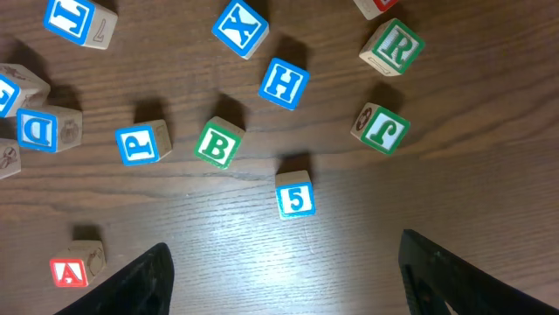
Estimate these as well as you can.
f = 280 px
Should I advise someone starting from the cube at 142,139 to search to the right in the image for the block at 393,48?
=> yes
Which way, right or left, should a helper shove the cube at 142,139, as seen by the camera, so the gap between it and the gripper shrinks?
=> right
If you crop this photo a little at a time from the bottom edge, which of the block at 393,48 or the cube at 142,139 gets cut off first?
=> the cube
